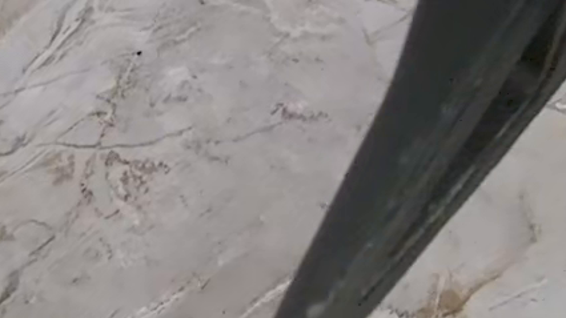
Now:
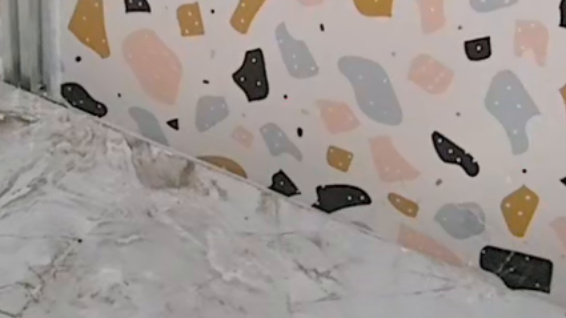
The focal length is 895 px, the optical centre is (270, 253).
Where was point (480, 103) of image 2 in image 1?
out of view
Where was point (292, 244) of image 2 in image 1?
out of view
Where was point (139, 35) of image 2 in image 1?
out of view
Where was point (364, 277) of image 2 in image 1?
out of view
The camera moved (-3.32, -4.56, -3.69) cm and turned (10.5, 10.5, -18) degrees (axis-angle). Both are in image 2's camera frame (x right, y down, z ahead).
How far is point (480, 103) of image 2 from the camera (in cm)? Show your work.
In image 1: out of view, so can't triangulate
Estimated depth ≈ 65.0 cm
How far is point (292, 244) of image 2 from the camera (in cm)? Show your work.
In image 1: out of view, so can't triangulate
Estimated depth ≈ 63.9 cm
